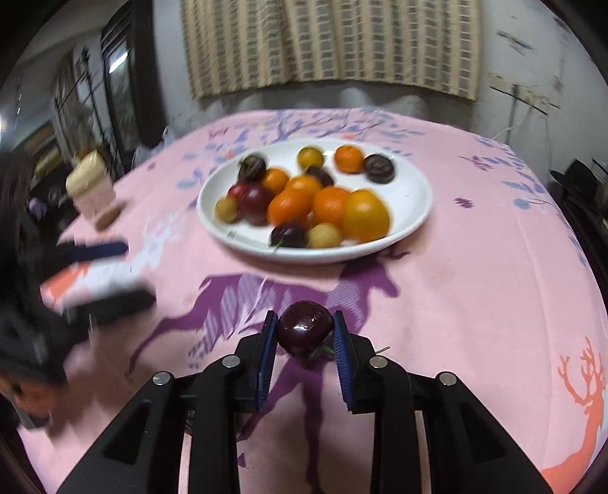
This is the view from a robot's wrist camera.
[request] Relative to the dark cherry, which way is the white oval plate at (412, 190) in the photo: right or left?
[reply] Right.
[request] Moving the white oval plate at (412, 190) so it sits at the dark cherry: farther from the camera, or closer to the camera?
[reply] Closer.
[request] Is the dark cherry narrow enough to grasp if the fingers open to 1.2 centimeters? Reply YES or NO.
[reply] NO.
[request] To get the dark cherry to the white oval plate at (412, 190), which way does it have to go in the frame: down or up?
[reply] Up.
